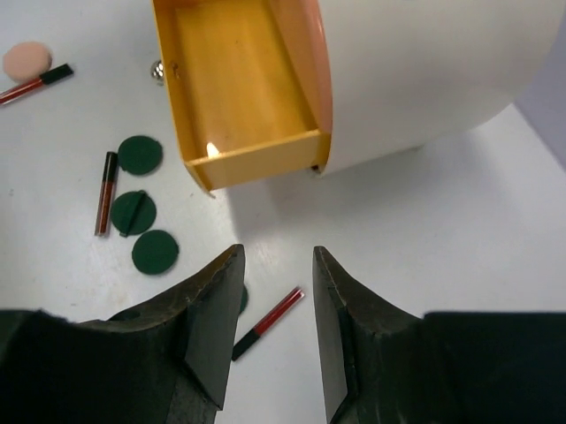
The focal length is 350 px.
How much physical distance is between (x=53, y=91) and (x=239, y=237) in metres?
0.321

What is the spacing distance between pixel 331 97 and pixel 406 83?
0.172 ft

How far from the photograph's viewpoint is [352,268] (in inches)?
15.46

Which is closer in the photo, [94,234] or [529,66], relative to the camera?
[529,66]

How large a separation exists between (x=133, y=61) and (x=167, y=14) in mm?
169

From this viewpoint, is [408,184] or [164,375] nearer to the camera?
[164,375]

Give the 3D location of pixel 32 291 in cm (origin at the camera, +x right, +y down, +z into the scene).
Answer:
(-29.4, 9.3, 39.0)

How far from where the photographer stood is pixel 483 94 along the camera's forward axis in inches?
10.20

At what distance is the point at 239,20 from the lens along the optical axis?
1.176 feet

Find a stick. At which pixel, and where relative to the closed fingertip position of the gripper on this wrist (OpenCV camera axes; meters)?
[270, 322], offset (-0.016, 0.102, 0.221)

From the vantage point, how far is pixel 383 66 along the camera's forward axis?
0.700 ft

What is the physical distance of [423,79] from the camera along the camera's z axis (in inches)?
8.97

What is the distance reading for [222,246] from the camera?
40.0 cm

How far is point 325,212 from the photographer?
0.409m

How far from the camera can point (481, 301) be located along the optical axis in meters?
0.382

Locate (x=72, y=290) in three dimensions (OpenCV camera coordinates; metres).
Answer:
(-0.248, 0.092, 0.390)

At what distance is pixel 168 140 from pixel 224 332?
0.373 m
